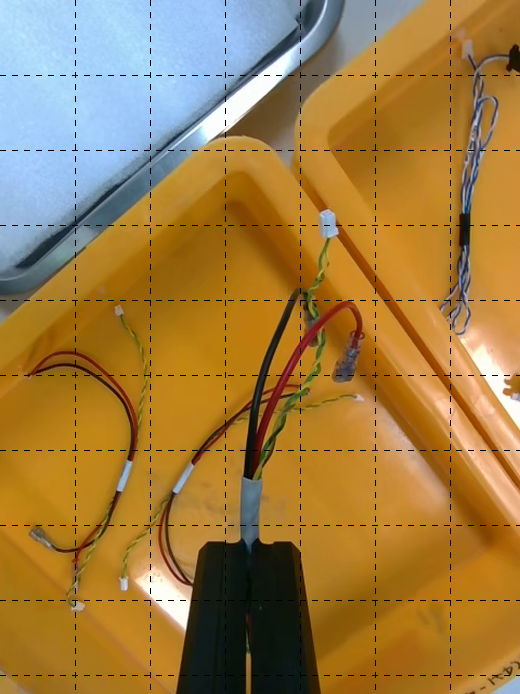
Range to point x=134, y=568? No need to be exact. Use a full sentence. Along the camera's viewing axis, point x=134, y=568 is 299 millimeters out.
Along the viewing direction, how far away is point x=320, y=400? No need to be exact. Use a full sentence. The distance from the camera to point x=320, y=400 is 279 millimeters.
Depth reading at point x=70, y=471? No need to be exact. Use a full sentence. From the viewpoint of this photo, point x=70, y=471 is 281 millimeters away.
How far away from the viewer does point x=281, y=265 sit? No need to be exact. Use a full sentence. In camera coordinates, point x=281, y=265 has a depth of 260 millimeters.
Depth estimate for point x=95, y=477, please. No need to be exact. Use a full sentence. Measured from the camera, point x=95, y=477 is 283 millimeters away.
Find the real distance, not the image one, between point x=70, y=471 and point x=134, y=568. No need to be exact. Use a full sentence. distance from point x=70, y=471 to point x=134, y=568 is roughly 85 millimeters
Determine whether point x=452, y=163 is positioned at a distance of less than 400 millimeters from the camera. Yes.
